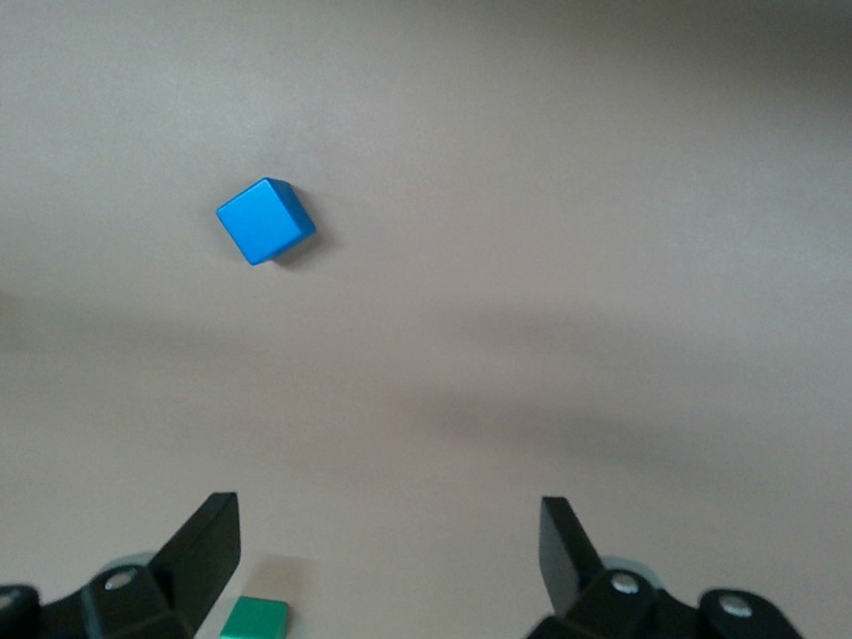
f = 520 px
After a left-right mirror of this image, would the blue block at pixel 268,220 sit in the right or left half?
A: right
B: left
A: right
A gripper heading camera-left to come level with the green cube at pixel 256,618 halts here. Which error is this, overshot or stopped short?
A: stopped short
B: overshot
A: stopped short
